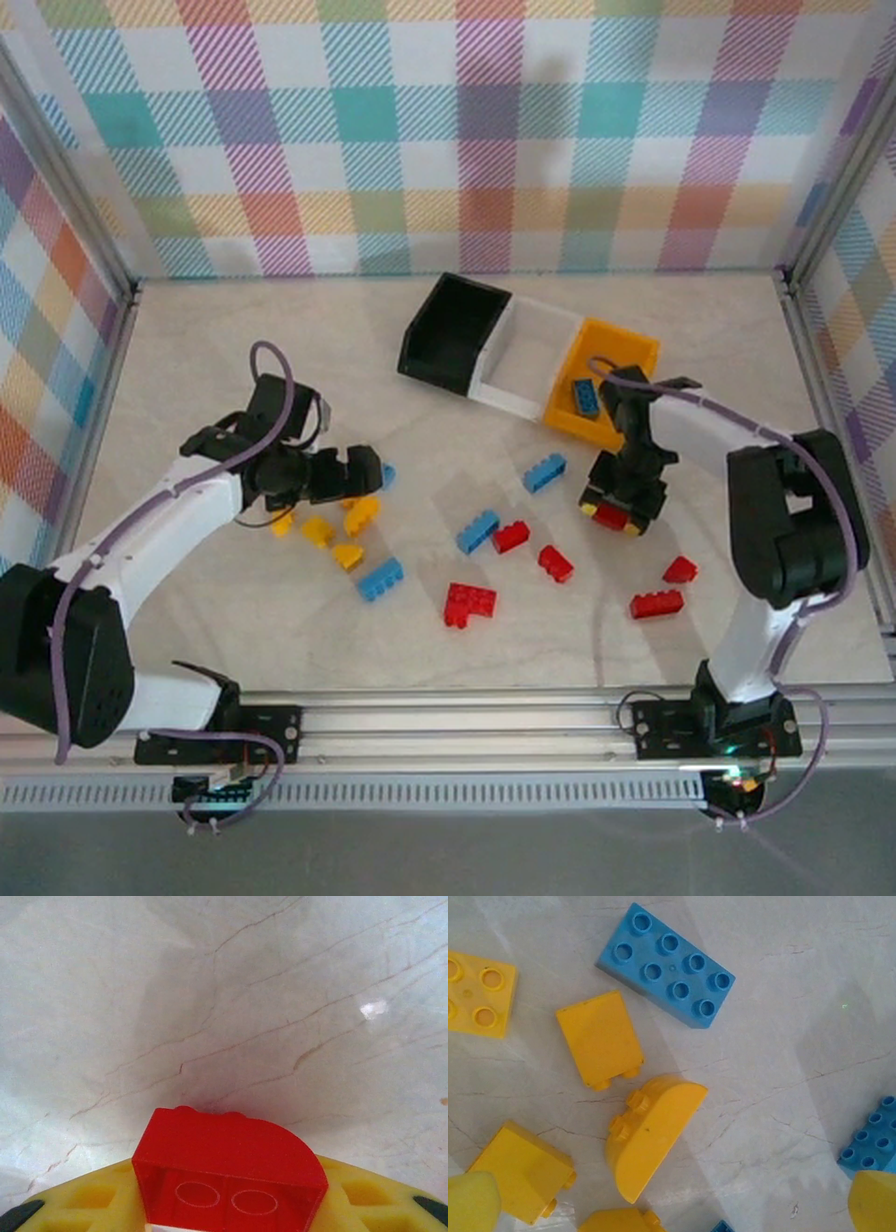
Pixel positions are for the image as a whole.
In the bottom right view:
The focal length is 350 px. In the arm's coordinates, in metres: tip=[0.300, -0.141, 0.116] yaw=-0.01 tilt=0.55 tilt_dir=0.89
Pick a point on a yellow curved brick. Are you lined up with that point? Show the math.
Yellow curved brick: at (649, 1132)
Where the gripper would land: (614, 1127)
Gap right in the image: about 0.014 m
Gap up in the image: about -0.001 m
Image right, in the arm's axes = (cos(yaw), sin(yaw)) = (cos(-0.01), sin(-0.01)) = (1.000, -0.010)
Image up, in the arm's axes = (-sin(yaw), cos(yaw)) = (0.010, 1.000)
Move = gap right * image right + gap up * image up = 0.014 * (1.000, -0.010) + (-0.001) * (0.010, 1.000) = (0.014, -0.001) m
New position = tip + move = (0.300, -0.141) + (0.014, -0.001) = (0.314, -0.142) m
Length of the move = sqrt(0.014^2 + (-0.001)^2) = 0.014 m
Lined up (within 0.02 m)? 0.014 < 0.02, so yes
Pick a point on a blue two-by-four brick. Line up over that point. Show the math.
Blue two-by-four brick: at (665, 976)
Where the gripper would land: (614, 1127)
Gap right in the image: about 0.025 m
Gap up in the image: about 0.071 m
Image right, in the arm's axes = (cos(yaw), sin(yaw)) = (cos(-0.01), sin(-0.01)) = (1.000, -0.010)
Image up, in the arm's axes = (-sin(yaw), cos(yaw)) = (0.010, 1.000)
Move = gap right * image right + gap up * image up = 0.025 * (1.000, -0.010) + 0.071 * (0.010, 1.000) = (0.026, 0.071) m
New position = tip + move = (0.300, -0.141) + (0.026, 0.071) = (0.326, -0.070) m
Length of the move = sqrt(0.026^2 + 0.071^2) = 0.076 m
Lined up to begin with (within 0.02 m)? 0.076 >= 0.02, so no
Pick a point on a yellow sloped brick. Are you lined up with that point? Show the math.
Yellow sloped brick: at (600, 1036)
Where the gripper would land: (614, 1127)
Gap right in the image: about -0.005 m
Gap up in the image: about 0.042 m
Image right, in the arm's axes = (cos(yaw), sin(yaw)) = (cos(-0.01), sin(-0.01)) = (1.000, -0.010)
Image up, in the arm's axes = (-sin(yaw), cos(yaw)) = (0.010, 1.000)
Move = gap right * image right + gap up * image up = -0.005 * (1.000, -0.010) + 0.042 * (0.010, 1.000) = (-0.005, 0.042) m
New position = tip + move = (0.300, -0.141) + (-0.005, 0.042) = (0.295, -0.099) m
Length of the move = sqrt((-0.005)^2 + 0.042^2) = 0.042 m
Lined up (within 0.02 m)? 0.042 >= 0.02, so no
